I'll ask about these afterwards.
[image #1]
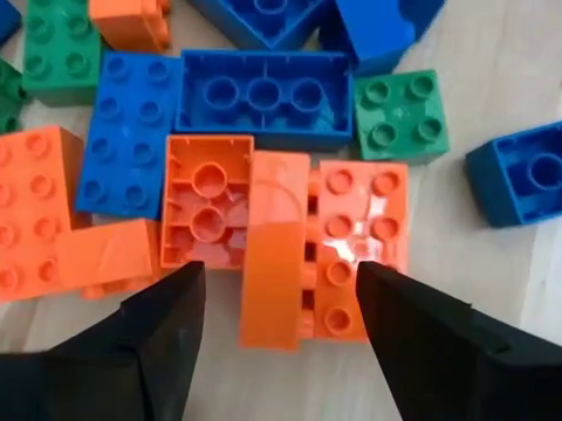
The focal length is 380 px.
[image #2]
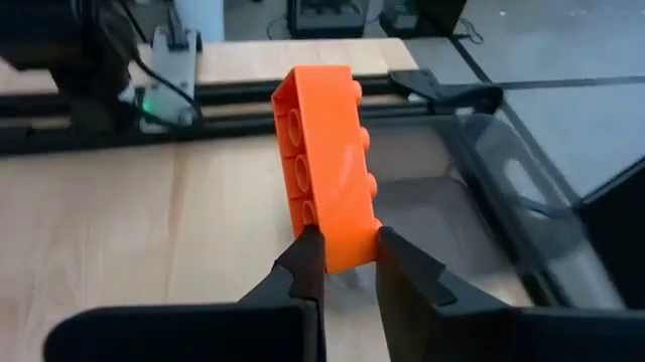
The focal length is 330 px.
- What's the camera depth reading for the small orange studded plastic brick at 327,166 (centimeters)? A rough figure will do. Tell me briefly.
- The small orange studded plastic brick at 327,166 sits about 10 cm away.
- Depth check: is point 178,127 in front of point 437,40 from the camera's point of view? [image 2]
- Yes.
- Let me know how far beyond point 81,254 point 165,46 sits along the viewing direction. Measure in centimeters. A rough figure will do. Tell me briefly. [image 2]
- Close to 13 cm.
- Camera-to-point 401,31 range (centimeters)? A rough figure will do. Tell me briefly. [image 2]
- 213 cm.
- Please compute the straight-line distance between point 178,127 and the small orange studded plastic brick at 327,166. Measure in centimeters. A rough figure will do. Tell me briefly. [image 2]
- Looks like 28 cm.
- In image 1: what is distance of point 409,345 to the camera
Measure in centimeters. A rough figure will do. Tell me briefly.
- The depth is 8 cm.
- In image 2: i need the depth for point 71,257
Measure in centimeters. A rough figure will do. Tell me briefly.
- Estimated at 27 cm.
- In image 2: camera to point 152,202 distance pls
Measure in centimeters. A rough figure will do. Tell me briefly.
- Approximately 30 cm.
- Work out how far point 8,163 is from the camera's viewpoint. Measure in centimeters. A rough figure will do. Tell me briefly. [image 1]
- Maybe 13 cm.
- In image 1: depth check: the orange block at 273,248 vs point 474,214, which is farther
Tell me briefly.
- Point 474,214 is further away.
